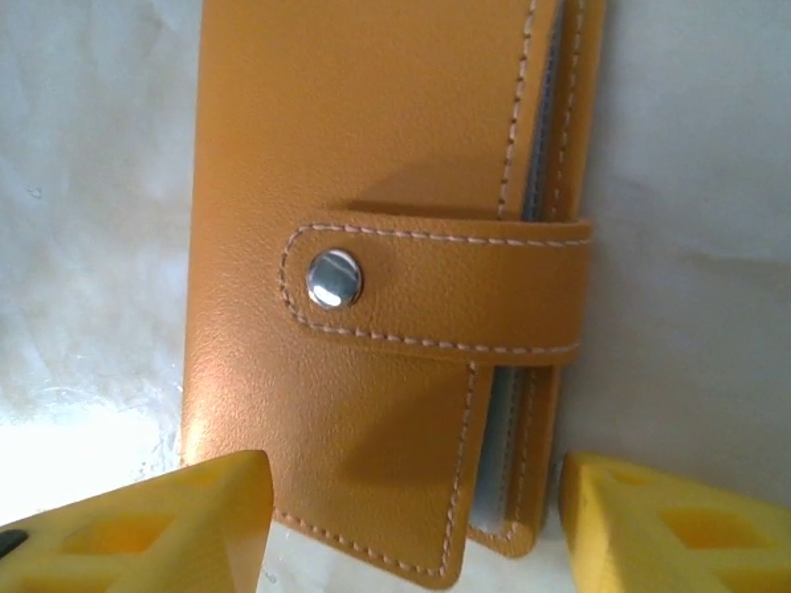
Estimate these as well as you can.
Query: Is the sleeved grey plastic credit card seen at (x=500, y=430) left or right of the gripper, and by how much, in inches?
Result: That's 0.6 in right.
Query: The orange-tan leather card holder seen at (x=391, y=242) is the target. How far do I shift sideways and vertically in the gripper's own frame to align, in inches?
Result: Move the gripper 0.2 in left and 1.7 in up.
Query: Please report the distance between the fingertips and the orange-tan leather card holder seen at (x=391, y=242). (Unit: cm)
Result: approx 4.4 cm
